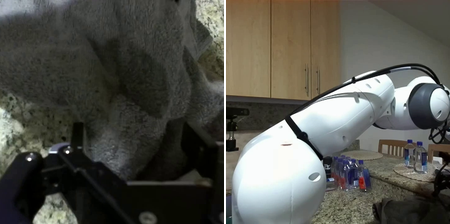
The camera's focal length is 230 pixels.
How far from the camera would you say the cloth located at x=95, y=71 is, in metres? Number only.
0.198

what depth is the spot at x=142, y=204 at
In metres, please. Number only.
0.075

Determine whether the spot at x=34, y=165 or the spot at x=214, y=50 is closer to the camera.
spot at x=34, y=165

